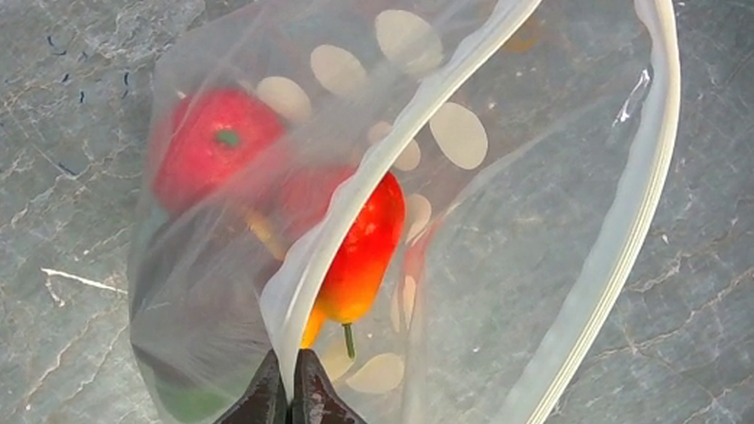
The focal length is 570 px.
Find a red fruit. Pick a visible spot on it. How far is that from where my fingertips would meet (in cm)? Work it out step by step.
Where the fingertips would meet: pixel (290, 358), depth ≈ 14.9 cm
Red fruit: pixel (219, 128), depth ≈ 32.1 cm
Ahead = object depth - fingertip depth = 32.1 - 14.9 = 17.2 cm
Right of the fingertips ≈ -4.3 cm
Down from the fingertips ≈ -10.8 cm
Straight-line distance = √(ahead² + right² + down²) = √(17.2² + (-4.3)² + (-10.8)²) = 20.8 cm
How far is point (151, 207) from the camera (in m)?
0.34
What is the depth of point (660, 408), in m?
0.40
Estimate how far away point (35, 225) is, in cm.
33.1
